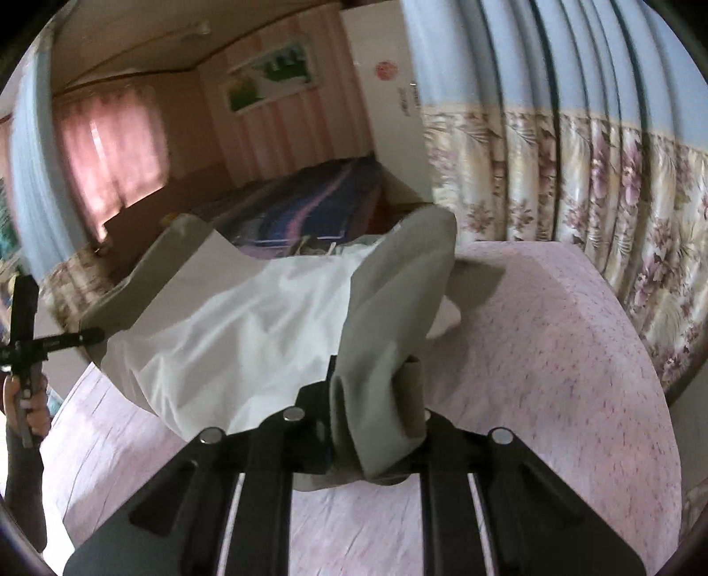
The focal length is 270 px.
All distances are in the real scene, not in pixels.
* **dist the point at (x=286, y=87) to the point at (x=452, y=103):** 3.1 metres.
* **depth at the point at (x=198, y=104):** 2.6 metres.
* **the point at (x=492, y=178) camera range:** 0.4 metres.
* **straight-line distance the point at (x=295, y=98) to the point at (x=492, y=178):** 3.1 metres.
